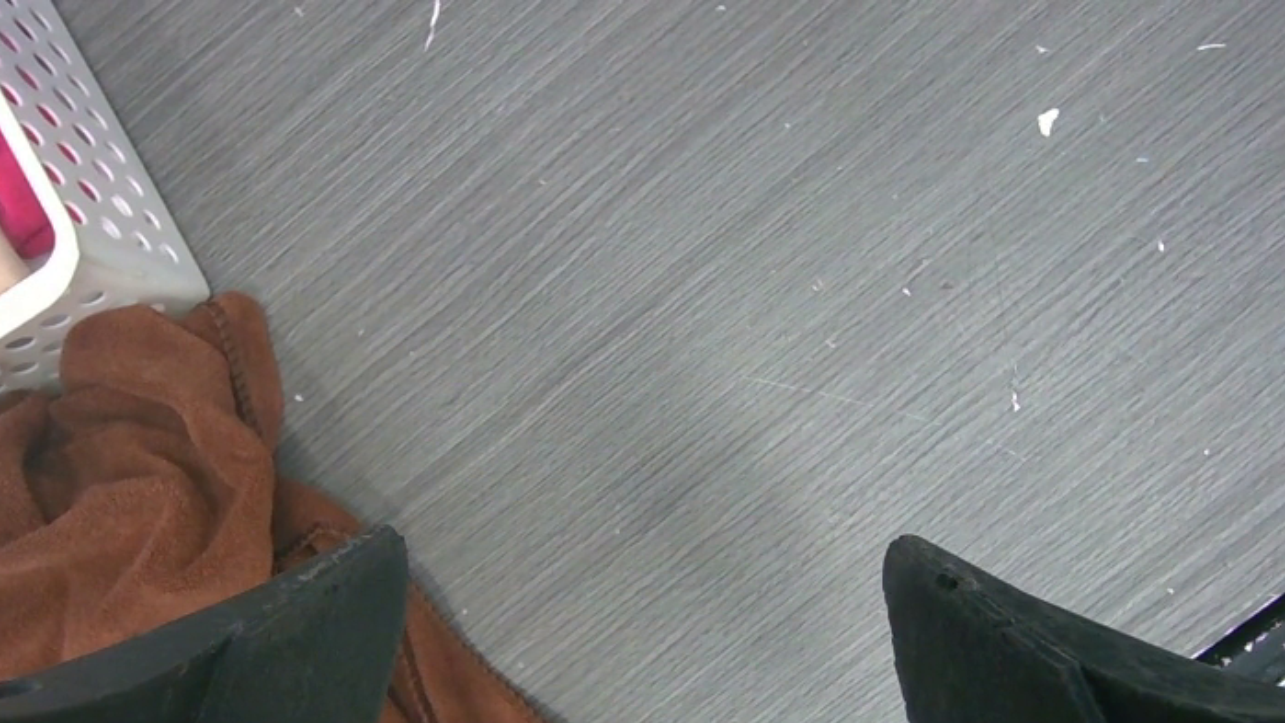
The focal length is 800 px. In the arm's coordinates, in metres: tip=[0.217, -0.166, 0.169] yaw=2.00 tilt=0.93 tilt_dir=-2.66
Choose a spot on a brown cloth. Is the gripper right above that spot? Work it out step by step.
Brown cloth: pixel (96, 514)
Spot straight below the gripper: (677, 515)
Gap right in the picture ≈ -0.180 m
Gap up in the picture ≈ 0.002 m
Picture right, in the arm's axes = (cos(yaw), sin(yaw)) = (cos(2.00), sin(2.00)) = (-0.416, 0.909)
Picture up, in the arm's axes = (-sin(yaw), cos(yaw)) = (-0.909, -0.416)
Move = gap right * picture right + gap up * picture up = -0.180 * (-0.416, 0.909) + 0.002 * (-0.909, -0.416) = (0.073, -0.164) m
New position = tip + move = (0.217, -0.166) + (0.073, -0.164) = (0.290, -0.330) m
Length of the move = sqrt(0.073^2 + (-0.164)^2) = 0.180 m
Lined up (within 0.02 m)? 0.180 >= 0.02, so no
